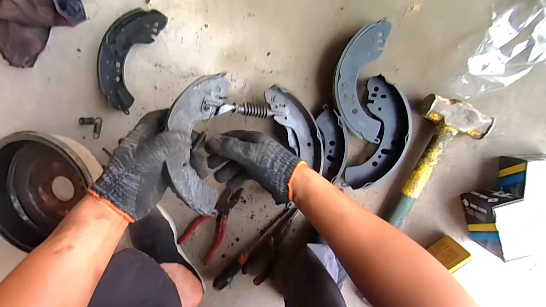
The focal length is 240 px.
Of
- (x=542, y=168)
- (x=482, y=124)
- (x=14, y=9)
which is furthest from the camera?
(x=542, y=168)

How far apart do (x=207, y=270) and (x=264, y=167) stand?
1.223ft

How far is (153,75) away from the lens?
49.7 cm

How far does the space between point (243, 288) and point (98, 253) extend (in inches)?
14.34

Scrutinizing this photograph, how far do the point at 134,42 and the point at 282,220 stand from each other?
18.24 inches

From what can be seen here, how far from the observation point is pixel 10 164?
0.532 m

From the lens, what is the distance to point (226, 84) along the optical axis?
0.369m

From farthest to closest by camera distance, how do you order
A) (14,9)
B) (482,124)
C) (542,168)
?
(542,168) → (14,9) → (482,124)

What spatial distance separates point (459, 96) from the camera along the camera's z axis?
41.0 centimetres

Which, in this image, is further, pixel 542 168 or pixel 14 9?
pixel 542 168

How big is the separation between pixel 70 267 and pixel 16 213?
0.504 m

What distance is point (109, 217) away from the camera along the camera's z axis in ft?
0.873

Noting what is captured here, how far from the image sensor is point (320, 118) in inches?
17.67

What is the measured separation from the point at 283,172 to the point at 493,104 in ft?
1.394

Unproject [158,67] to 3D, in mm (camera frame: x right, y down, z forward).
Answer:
(-238, -178, 493)

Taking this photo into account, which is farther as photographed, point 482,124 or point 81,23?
point 81,23

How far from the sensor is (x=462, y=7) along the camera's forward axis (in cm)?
41.1

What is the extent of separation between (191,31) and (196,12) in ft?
0.116

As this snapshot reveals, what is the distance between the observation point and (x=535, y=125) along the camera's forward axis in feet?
1.367

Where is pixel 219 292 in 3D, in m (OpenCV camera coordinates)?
(-0.124, 0.323, 0.552)

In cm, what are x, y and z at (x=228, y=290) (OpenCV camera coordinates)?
(-10.3, 31.5, 54.7)

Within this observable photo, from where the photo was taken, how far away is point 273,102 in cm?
42.1

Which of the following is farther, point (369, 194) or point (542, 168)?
point (542, 168)
